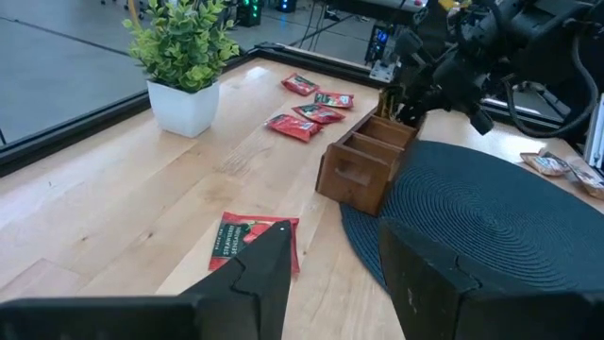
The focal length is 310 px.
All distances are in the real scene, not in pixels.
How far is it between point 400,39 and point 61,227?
0.433m

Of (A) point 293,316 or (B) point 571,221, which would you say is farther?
(B) point 571,221

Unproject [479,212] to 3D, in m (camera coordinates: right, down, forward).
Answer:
(0.222, 0.050, 0.384)

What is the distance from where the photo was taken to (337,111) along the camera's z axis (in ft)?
1.835

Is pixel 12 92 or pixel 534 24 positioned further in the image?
pixel 12 92

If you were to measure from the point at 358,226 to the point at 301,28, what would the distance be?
500.1cm

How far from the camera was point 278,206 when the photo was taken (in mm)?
332

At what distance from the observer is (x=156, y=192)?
1.046ft

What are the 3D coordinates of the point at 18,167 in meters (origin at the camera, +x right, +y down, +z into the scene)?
(-0.298, -0.005, 0.315)

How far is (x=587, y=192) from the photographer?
0.478m

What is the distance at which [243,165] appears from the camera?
38.1cm

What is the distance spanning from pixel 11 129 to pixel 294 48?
177.3 cm

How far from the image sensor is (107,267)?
0.241 m

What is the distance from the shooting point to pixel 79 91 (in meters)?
2.112

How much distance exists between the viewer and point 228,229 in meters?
0.290

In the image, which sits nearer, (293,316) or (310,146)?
(293,316)

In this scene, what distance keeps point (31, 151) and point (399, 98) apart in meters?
0.462
